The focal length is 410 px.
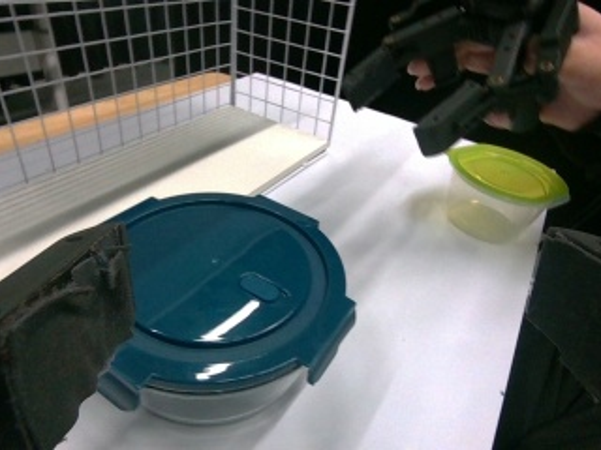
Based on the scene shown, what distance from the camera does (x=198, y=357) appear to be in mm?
177

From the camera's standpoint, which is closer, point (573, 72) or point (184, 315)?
point (184, 315)

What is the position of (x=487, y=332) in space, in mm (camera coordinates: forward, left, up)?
(300, -137, -79)

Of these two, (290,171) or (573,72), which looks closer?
(573,72)

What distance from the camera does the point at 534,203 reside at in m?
0.346

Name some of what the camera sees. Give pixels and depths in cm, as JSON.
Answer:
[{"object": "box", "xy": [237, 297], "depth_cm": 20.6}, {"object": "small tub", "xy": [500, 192], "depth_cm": 35.1}]

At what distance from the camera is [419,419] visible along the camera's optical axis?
0.785 feet

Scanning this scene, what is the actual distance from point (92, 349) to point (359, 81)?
234 millimetres

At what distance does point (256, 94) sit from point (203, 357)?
50.8cm

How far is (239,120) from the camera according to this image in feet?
1.696

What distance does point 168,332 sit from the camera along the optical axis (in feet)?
0.604

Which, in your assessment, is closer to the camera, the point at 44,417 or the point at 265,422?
the point at 44,417

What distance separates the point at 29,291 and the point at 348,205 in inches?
14.49

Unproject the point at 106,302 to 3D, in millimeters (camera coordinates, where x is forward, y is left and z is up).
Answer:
(80, 39, -16)

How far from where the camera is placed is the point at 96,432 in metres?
0.209

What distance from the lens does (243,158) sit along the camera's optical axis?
17.19 inches

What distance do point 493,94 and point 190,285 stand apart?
183 mm

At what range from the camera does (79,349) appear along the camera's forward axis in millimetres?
71
